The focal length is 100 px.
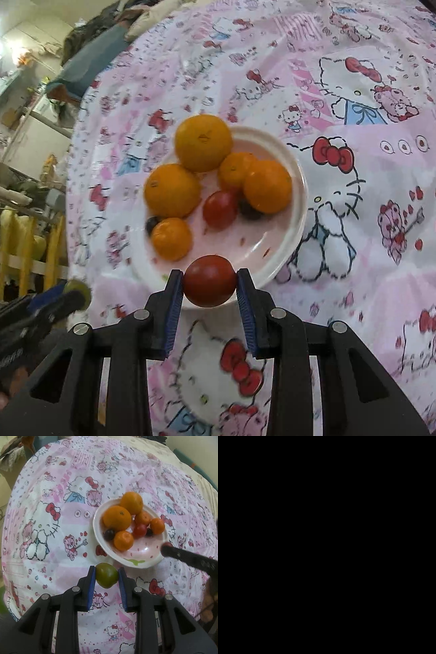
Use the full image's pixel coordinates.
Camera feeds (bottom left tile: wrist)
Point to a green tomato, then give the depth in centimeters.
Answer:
(106, 578), 11.6 centimeters

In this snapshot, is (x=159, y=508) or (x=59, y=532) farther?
(x=159, y=508)

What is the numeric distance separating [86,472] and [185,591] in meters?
0.489

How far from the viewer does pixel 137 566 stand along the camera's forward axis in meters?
0.196

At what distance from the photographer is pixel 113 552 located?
0.205 meters

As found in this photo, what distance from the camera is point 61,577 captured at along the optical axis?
17.2cm

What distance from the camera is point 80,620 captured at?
150 mm

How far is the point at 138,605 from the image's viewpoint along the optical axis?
63mm

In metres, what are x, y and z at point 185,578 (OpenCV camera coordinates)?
(0.223, 0.096, 0.227)

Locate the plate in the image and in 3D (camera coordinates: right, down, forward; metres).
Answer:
(99, 535), at (-0.020, -0.020, 0.212)

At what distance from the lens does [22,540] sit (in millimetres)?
169

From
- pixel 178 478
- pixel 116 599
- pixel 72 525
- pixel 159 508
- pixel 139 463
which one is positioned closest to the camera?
pixel 116 599

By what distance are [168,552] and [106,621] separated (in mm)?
175

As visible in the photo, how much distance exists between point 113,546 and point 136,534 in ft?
0.220

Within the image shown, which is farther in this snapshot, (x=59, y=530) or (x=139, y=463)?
(x=139, y=463)

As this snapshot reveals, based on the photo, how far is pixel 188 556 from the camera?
0.119 m

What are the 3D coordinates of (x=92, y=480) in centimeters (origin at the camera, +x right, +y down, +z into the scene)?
(-5.1, -20.5, 28.1)

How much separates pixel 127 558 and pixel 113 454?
487mm

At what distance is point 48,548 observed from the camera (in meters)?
0.173
